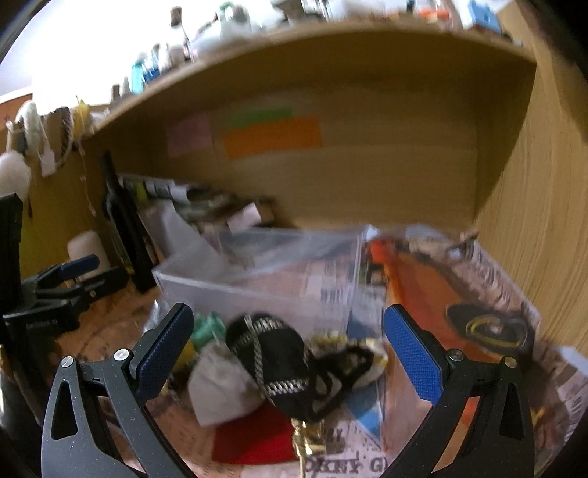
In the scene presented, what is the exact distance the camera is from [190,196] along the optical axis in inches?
15.59

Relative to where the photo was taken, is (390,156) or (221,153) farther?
(221,153)

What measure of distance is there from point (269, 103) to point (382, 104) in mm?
210

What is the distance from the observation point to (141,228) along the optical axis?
14.19 inches

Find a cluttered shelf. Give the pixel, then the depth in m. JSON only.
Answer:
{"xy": [294, 55], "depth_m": 0.198}

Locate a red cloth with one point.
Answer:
[254, 438]

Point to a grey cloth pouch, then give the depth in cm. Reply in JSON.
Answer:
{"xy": [217, 390], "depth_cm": 15.0}

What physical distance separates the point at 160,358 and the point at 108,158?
411 millimetres

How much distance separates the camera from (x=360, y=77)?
30.3 centimetres

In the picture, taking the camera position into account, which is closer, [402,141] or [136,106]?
[136,106]

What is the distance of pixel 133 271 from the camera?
359mm

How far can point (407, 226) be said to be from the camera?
1.326 feet

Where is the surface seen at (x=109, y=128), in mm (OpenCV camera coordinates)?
(-346, -223, 291)

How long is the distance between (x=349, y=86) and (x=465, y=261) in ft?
1.269

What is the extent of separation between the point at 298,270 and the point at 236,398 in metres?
0.254

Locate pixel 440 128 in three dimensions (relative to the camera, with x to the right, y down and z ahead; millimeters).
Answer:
(274, -207, 302)

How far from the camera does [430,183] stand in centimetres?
35.5

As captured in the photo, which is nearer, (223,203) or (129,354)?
(129,354)

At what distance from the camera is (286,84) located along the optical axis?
1.096 feet

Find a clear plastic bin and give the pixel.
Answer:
[257,291]

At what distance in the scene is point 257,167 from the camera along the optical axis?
1.465 feet
